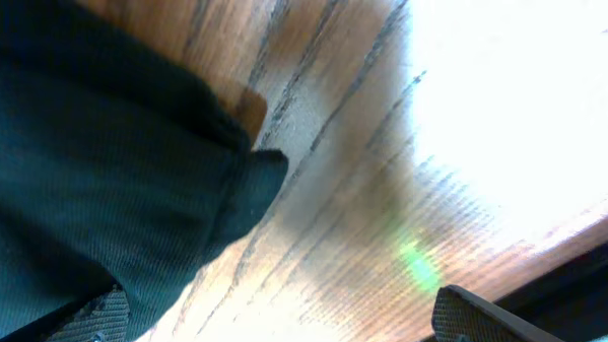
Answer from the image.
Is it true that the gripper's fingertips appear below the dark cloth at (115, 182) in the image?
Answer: yes
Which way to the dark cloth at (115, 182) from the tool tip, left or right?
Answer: left
